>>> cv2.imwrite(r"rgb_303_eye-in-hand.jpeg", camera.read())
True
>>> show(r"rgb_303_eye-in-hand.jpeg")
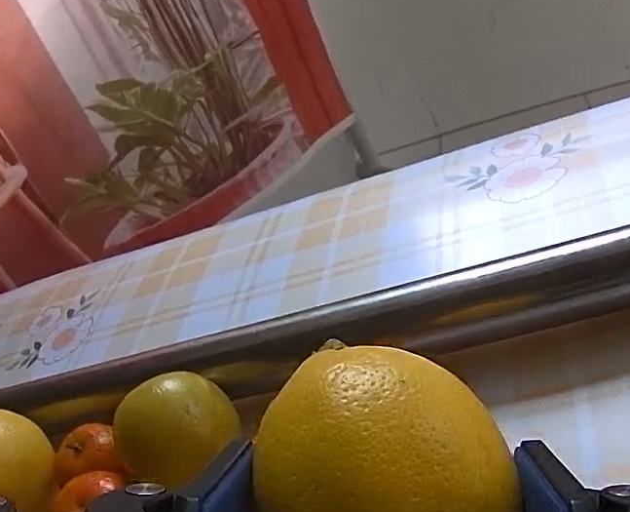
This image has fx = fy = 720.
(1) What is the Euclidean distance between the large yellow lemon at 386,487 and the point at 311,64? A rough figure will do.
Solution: Roughly 1.06 m.
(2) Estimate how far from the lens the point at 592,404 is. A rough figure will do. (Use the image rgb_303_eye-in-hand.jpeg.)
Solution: Roughly 0.21 m.
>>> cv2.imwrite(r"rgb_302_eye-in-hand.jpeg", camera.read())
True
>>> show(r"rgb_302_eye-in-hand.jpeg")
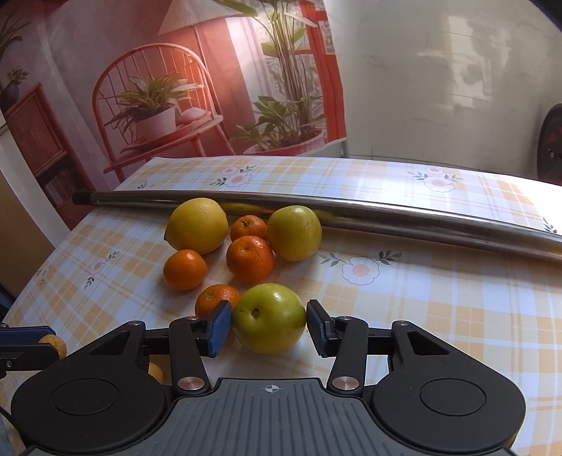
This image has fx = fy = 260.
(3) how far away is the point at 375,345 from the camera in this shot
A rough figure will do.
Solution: Roughly 0.09 m.
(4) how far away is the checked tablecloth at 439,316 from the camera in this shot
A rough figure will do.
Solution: Roughly 0.15 m.
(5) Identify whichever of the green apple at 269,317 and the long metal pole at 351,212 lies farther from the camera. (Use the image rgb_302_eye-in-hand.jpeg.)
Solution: The long metal pole.
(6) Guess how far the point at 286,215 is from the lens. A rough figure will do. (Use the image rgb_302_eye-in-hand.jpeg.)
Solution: Roughly 0.21 m.
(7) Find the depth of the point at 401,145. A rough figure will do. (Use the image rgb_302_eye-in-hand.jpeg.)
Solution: Roughly 1.11 m.
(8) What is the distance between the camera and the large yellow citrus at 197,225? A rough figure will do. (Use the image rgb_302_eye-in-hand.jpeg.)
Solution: Roughly 0.23 m.
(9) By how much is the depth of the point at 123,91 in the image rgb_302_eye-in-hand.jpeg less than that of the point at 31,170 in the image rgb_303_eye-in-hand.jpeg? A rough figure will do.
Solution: 0.29 m.
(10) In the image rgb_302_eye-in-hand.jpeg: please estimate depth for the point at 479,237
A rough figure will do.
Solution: Roughly 0.17 m.
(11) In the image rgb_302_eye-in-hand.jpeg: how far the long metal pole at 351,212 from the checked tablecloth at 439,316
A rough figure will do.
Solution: Roughly 0.11 m.
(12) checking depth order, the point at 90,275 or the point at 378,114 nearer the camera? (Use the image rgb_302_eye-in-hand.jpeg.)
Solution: The point at 90,275.
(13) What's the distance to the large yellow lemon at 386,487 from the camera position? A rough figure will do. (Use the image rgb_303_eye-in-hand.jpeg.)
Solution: Roughly 0.11 m.
